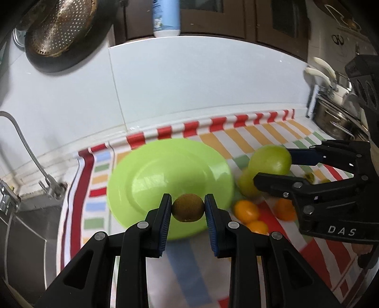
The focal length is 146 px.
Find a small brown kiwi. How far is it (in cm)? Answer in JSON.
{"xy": [188, 210], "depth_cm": 10.9}
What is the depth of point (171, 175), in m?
0.267
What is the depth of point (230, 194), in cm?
21.1
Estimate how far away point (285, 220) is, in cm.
18.2
